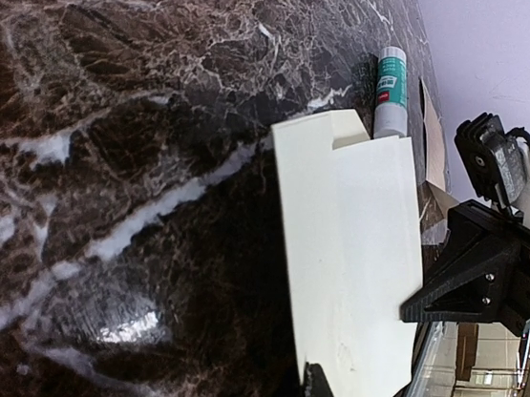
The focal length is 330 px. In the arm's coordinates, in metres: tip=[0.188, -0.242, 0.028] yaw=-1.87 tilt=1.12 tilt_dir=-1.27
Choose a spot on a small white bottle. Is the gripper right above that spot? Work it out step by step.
Small white bottle: at (392, 90)
Where the gripper would land: (253, 365)
Error right in the image ≈ 0.130 m
Error up in the image ≈ 0.147 m
Image right, in the arm's axes = (cos(yaw), sin(yaw)) = (cos(-1.87), sin(-1.87)) = (-0.295, -0.956)
Image up, in the arm's axes = (-sin(yaw), cos(yaw)) = (0.956, -0.295)
Move = error right × image right + error up × image up = 0.130 × (-0.295, -0.956) + 0.147 × (0.956, -0.295) = (0.102, -0.168) m
Target = tip + move = (0.188, -0.242) + (0.102, -0.168) = (0.290, -0.410) m
Distance to move = √(0.102² + (-0.168)²) = 0.197 m
Lined up (within 0.02 m)? 0.197 ≥ 0.02, so no
